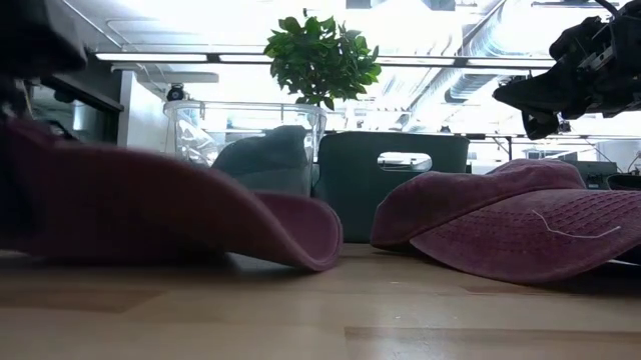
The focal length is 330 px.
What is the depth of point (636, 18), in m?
0.389
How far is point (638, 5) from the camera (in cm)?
38.8
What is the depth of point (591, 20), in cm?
37.6
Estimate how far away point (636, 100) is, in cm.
36.8
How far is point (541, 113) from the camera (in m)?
0.409
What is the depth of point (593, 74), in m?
0.359
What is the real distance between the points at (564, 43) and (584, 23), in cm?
2.8
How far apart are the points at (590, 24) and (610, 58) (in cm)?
7.5
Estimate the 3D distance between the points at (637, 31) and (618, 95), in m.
0.088
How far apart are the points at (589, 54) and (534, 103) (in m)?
0.078
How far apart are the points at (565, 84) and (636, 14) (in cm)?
13.1
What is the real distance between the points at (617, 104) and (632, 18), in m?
0.111
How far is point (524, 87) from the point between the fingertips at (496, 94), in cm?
3.0
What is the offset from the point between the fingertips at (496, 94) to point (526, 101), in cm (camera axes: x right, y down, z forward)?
2.8, 1.3, -1.6
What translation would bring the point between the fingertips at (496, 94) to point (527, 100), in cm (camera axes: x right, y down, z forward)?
2.7, 1.2, -1.9
